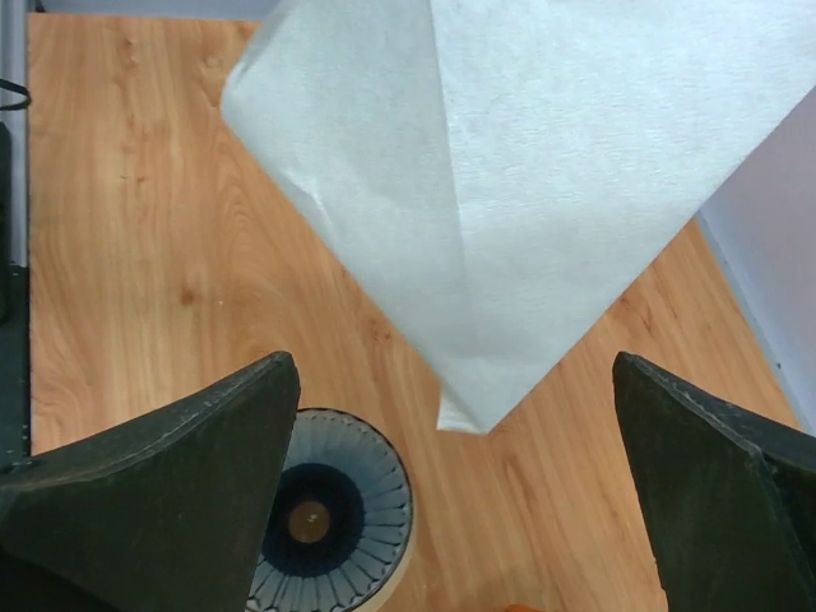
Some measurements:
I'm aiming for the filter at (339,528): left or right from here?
left

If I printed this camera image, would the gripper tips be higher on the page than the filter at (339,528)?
Yes

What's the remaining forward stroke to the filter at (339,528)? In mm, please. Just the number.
17

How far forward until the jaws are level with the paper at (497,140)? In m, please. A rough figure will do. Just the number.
0.01

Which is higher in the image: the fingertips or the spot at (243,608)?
The fingertips

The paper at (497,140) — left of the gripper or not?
No

